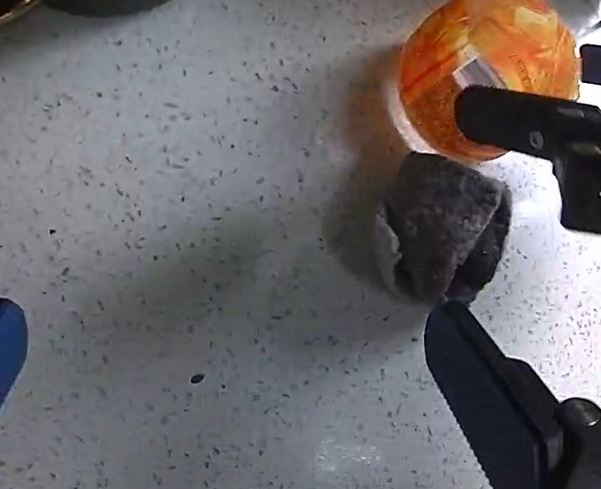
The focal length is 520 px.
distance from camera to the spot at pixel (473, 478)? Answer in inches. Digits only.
8.2
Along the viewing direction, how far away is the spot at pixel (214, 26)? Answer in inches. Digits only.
7.9
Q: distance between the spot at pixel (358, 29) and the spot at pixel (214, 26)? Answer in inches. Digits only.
2.7
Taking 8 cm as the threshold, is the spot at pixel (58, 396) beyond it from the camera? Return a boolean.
True
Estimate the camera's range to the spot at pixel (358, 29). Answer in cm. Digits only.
22.4
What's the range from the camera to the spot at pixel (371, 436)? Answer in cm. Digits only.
19.7
